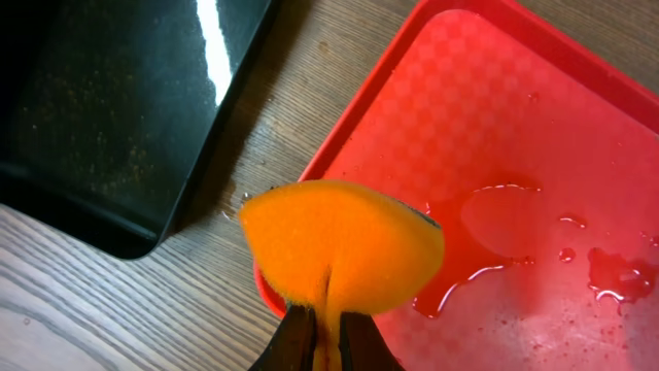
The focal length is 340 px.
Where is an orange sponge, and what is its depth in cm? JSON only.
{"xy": [348, 250], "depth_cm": 8.7}
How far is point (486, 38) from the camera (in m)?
0.267
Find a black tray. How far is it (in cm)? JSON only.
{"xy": [117, 101], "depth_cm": 26.9}
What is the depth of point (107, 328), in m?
0.274
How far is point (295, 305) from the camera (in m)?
0.082
